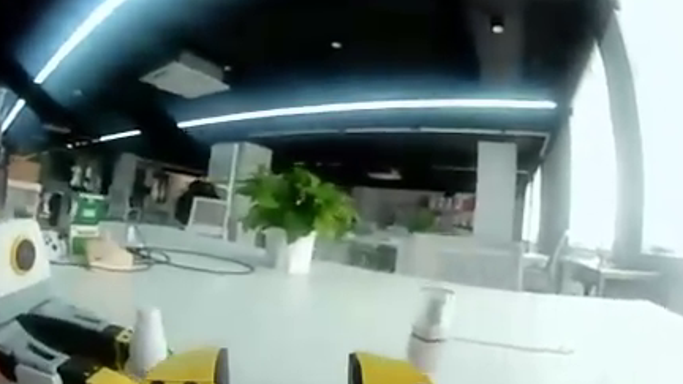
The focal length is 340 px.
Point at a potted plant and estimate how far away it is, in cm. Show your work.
Location: (298, 207)
Edges: (256, 174), (316, 235)
Size in pixels = √((316 − 256)² + (235 − 174)²) = 86 px
Physical size ≈ 25.1 cm
Depth = focal length × physical size ÷ size in pixels = 340 × 25.1 ÷ 86 = 99.2 cm
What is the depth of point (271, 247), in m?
1.015
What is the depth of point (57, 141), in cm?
488.4
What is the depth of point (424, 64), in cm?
308.1
